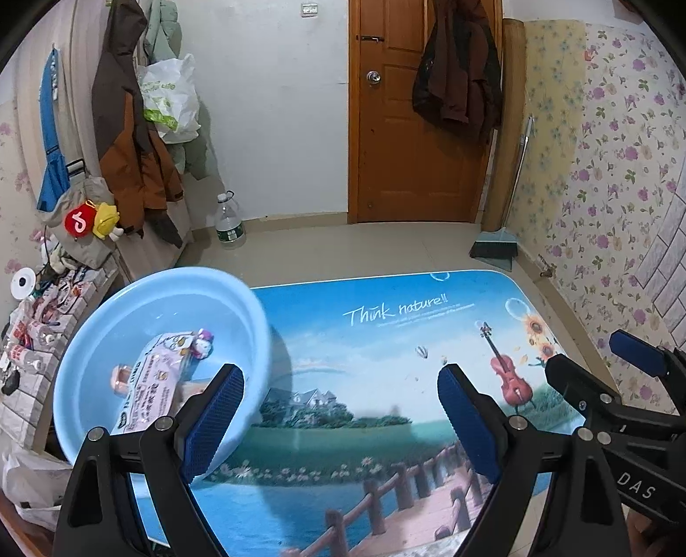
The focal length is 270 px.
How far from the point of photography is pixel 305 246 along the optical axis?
1436mm

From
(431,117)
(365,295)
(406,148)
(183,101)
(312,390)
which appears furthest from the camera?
(406,148)

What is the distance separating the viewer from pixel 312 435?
21.6cm

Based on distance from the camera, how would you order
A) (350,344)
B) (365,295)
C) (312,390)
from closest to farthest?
(312,390)
(350,344)
(365,295)

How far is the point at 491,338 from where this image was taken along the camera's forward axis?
0.993ft

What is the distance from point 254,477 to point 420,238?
1.49m

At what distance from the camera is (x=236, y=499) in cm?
16.0

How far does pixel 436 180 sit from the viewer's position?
1.47 meters

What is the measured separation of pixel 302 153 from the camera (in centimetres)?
130.1

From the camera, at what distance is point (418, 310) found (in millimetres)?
343

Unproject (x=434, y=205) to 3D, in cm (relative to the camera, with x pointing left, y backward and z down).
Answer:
(-57.0, -158.2, -46.2)

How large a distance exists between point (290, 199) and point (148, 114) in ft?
3.10

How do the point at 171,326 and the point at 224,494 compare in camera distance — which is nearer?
the point at 224,494

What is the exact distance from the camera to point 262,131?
46.56 inches

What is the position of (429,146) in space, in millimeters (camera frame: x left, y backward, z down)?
(-484, -1327, -746)

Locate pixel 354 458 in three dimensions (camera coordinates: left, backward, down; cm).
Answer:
(-1.0, -19.9, 15.7)

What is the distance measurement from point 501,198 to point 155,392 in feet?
5.58

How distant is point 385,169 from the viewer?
1.40 metres

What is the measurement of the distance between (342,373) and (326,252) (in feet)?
3.76

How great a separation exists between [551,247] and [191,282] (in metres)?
1.49

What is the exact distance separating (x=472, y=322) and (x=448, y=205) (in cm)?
145.6

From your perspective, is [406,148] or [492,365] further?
[406,148]
